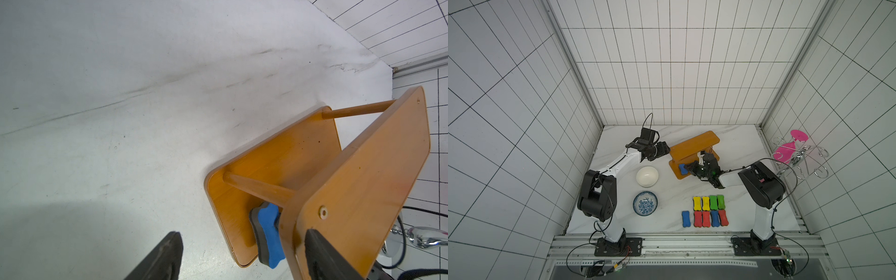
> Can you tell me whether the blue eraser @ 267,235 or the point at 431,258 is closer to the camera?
the blue eraser @ 267,235
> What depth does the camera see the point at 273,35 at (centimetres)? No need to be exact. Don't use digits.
twenty-eight centimetres
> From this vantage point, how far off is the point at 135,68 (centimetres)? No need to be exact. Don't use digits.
nineteen centimetres
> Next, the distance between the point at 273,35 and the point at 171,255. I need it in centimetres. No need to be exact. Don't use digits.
thirty-one centimetres
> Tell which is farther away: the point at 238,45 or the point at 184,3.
the point at 238,45
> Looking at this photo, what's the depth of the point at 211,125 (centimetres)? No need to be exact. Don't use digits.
twenty-three centimetres
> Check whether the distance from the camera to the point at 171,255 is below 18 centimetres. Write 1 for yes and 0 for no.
1
